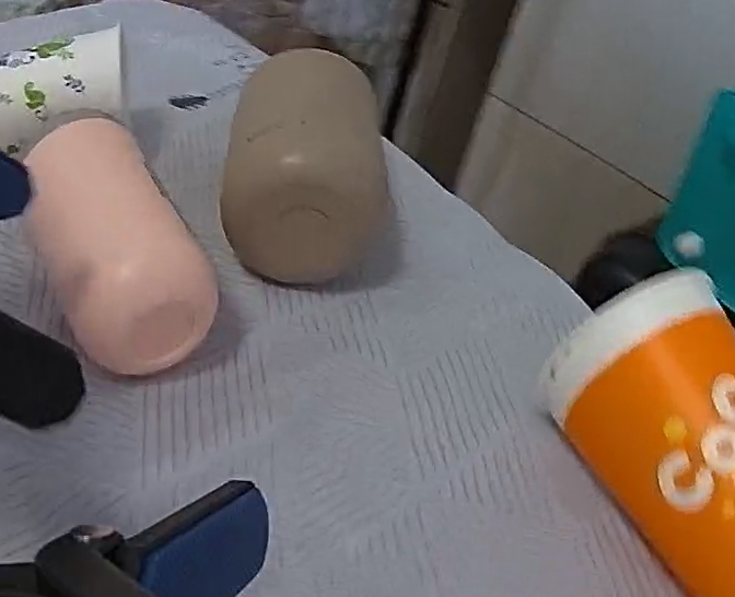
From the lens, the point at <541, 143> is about 99.9 cm away.
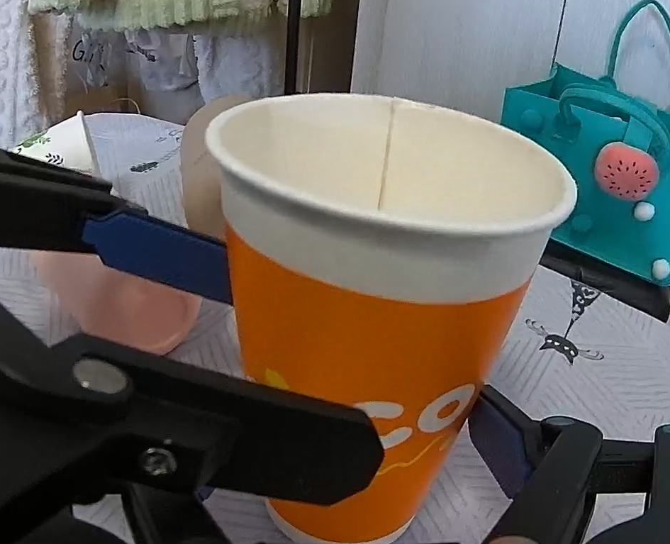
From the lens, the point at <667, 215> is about 56.1 cm away.
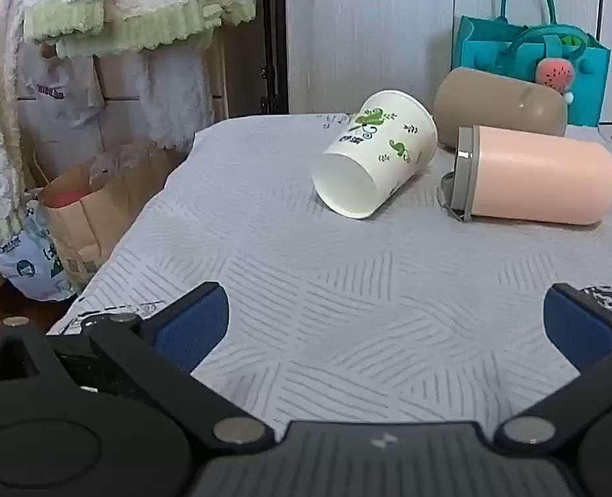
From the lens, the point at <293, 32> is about 93.5 cm away.
